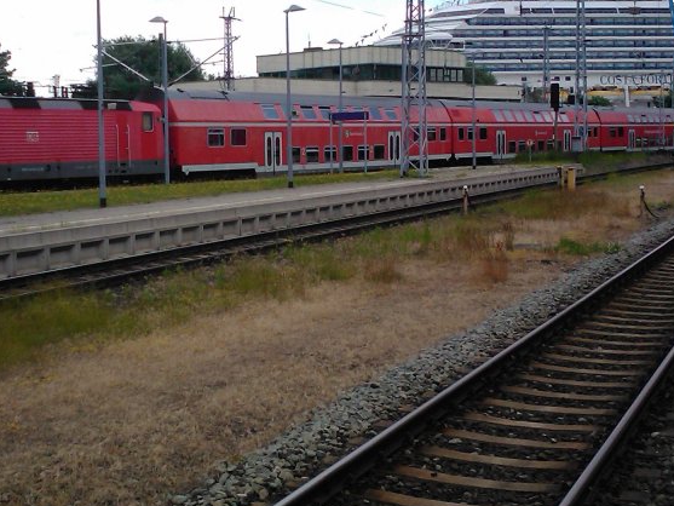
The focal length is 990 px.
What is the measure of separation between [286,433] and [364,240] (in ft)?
53.5

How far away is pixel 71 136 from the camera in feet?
120

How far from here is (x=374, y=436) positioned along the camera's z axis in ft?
28.3

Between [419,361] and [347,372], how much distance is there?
935 millimetres

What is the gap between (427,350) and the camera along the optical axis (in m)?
12.6

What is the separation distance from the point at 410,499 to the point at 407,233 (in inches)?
742

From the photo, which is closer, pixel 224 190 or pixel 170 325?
pixel 170 325

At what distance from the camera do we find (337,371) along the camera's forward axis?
1143 centimetres

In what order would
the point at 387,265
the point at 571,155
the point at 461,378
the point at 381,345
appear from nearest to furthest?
the point at 461,378 → the point at 381,345 → the point at 387,265 → the point at 571,155

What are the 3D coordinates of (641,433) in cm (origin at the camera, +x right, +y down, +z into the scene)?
(262, 156, 902)

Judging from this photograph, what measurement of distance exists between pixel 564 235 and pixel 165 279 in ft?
42.4

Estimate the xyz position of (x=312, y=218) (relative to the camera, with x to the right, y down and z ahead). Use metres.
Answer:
(-0.72, -1.02, 29.35)

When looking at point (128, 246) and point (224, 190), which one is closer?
point (128, 246)

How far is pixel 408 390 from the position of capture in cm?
1043

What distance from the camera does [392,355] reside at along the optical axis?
1236 cm

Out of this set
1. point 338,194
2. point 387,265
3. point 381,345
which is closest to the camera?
point 381,345

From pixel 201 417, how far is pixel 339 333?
4.56 meters

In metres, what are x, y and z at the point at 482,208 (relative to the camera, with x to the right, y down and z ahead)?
(4.92, -1.52, 34.65)

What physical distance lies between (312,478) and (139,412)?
280 cm

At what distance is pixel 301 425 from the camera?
29.7 feet

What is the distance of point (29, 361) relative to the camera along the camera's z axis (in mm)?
11616

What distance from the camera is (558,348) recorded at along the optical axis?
12743 mm

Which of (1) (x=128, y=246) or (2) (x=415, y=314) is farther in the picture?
(1) (x=128, y=246)
